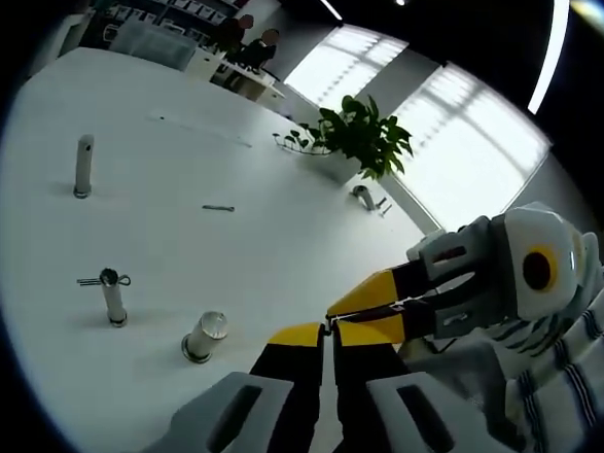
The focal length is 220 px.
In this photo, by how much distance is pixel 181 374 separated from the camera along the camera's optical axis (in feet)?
0.402

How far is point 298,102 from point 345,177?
304.2 centimetres

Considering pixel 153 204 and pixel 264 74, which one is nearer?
pixel 153 204

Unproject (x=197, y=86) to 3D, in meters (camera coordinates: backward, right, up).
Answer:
(-0.642, -0.418, 0.527)

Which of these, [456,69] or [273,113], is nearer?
[273,113]

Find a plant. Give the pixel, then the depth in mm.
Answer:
[357,131], 739 mm

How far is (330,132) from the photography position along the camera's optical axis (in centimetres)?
75.7

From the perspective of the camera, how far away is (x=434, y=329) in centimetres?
11.0

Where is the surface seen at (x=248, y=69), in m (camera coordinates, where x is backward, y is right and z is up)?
(-2.852, -0.958, 2.568)

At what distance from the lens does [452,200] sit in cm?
191.6

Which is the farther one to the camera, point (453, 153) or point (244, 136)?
point (453, 153)

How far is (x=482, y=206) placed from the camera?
1710mm

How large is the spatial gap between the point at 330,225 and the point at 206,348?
41.1 cm

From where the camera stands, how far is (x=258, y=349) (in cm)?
18.5

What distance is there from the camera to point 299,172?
2.114 ft

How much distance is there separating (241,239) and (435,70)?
308.0cm

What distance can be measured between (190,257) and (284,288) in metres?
0.123

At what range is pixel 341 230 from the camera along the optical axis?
0.525m
